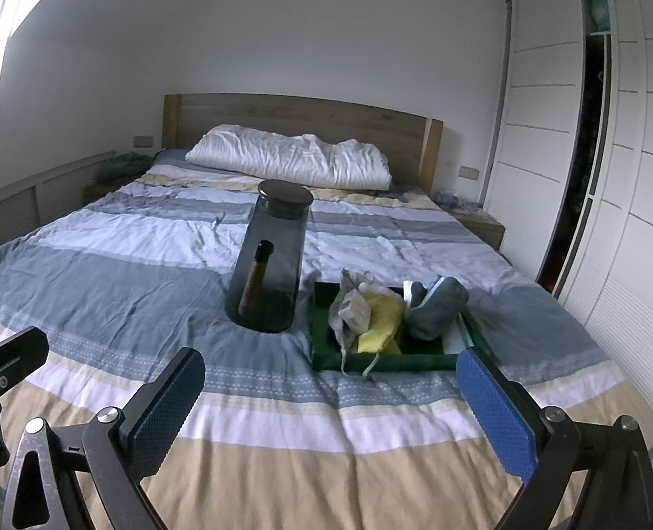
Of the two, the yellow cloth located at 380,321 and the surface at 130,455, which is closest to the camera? the surface at 130,455
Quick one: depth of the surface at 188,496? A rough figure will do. 9 inches
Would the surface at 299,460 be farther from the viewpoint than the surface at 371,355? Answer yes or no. no
